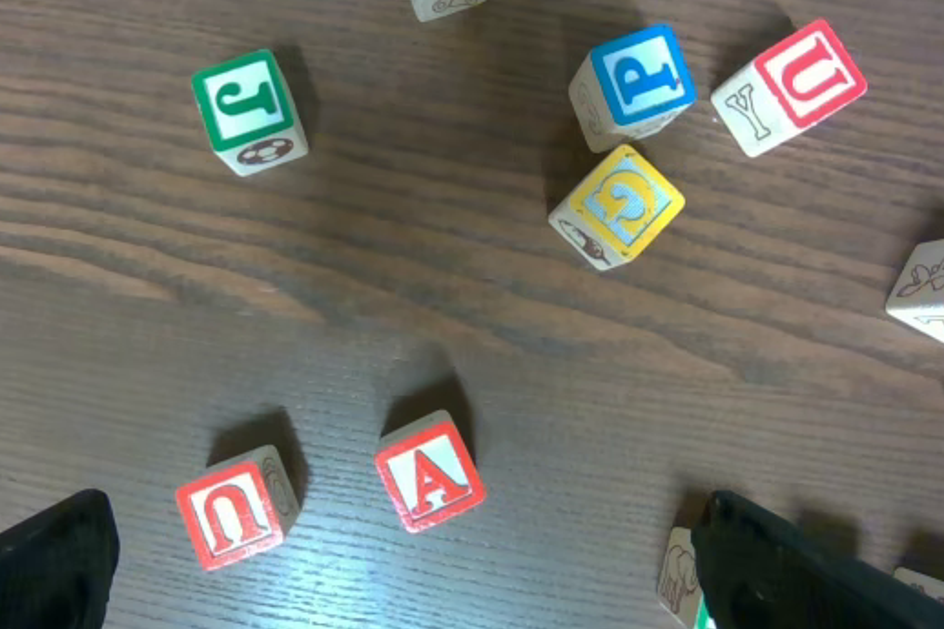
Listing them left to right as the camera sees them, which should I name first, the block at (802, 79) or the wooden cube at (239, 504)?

The wooden cube

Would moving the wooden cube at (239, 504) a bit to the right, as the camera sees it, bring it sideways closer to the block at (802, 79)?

Yes

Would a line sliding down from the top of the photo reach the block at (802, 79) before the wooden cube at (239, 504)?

Yes

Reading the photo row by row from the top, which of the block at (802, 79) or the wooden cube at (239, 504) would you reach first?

The block

